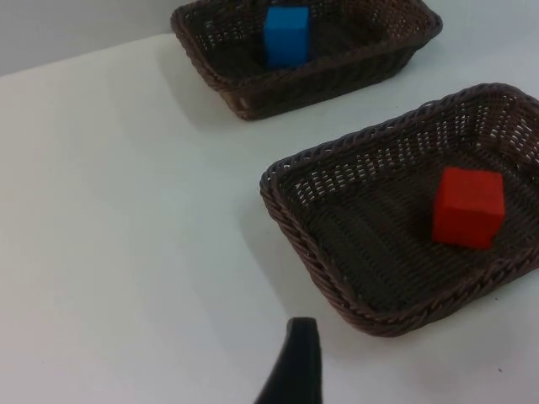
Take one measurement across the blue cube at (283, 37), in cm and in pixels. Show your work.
True span ≈ 5.3 cm
Edge pixels: (264, 37), (308, 37)
Span in pixels = 308 - 264 = 44 px
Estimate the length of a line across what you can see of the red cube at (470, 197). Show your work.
True span ≈ 6.7 cm
Edge pixels: (465, 246), (474, 171)
Span in pixels = sqrt((474 - 465)^2 + (246 - 171)^2) = 76 px
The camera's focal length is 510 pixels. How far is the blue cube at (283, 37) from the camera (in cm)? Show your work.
Distance from the camera = focal length * true span / span in pixels = 510 * 5.3 / 44 = 61.4 cm
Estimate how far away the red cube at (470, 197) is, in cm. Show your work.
Distance from the camera = focal length * true span / span in pixels = 510 * 6.7 / 76 = 45.0 cm
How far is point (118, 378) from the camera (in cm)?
40.9
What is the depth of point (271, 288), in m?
0.457
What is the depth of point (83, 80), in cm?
66.9
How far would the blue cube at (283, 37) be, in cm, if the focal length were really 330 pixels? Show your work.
Distance from the camera = focal length * true span / span in pixels = 330 * 5.3 / 44 = 39.8 cm
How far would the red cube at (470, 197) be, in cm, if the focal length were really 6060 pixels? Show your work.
Distance from the camera = focal length * true span / span in pixels = 6060 * 6.7 / 76 = 534.2 cm
